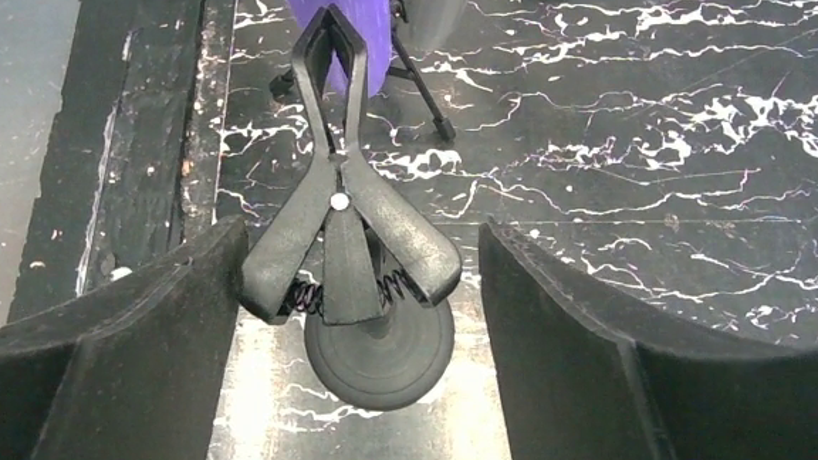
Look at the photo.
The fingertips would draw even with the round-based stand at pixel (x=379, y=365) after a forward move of 6.5 centimetres.
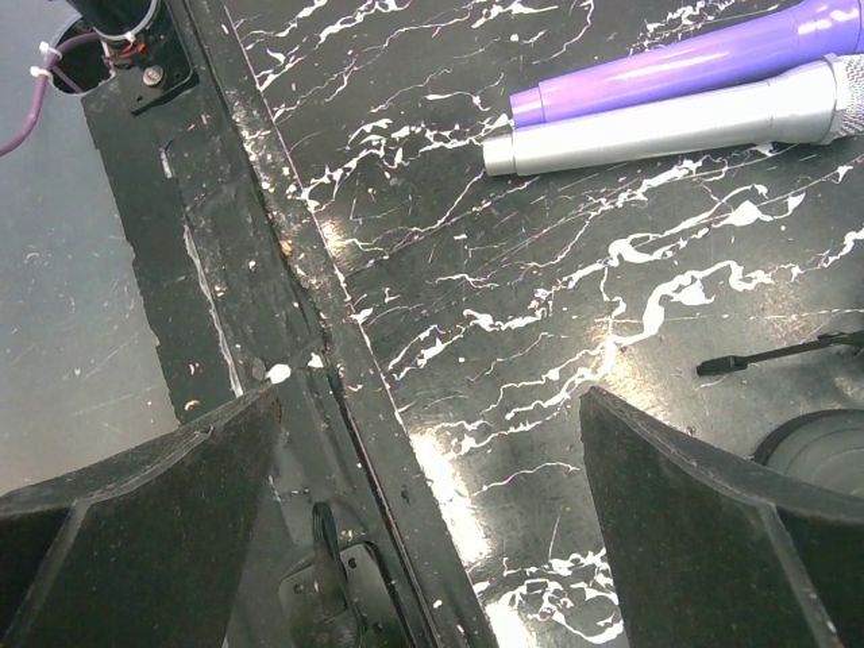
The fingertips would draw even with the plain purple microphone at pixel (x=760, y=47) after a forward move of 25.4 centimetres.
